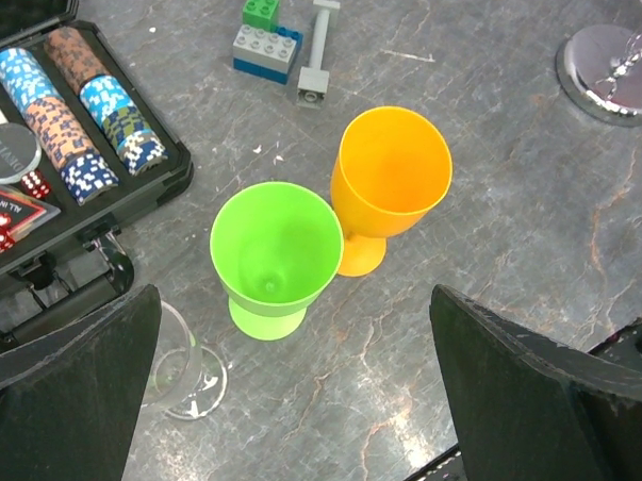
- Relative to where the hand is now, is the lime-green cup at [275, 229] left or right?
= left
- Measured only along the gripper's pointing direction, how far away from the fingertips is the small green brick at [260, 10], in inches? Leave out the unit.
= 16.8
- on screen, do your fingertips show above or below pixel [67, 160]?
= below
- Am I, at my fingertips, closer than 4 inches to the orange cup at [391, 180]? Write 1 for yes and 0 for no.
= 0
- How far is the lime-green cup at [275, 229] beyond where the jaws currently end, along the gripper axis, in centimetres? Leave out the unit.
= 14.9
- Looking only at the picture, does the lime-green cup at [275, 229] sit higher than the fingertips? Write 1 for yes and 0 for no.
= 1
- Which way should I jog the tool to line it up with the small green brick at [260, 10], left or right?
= left
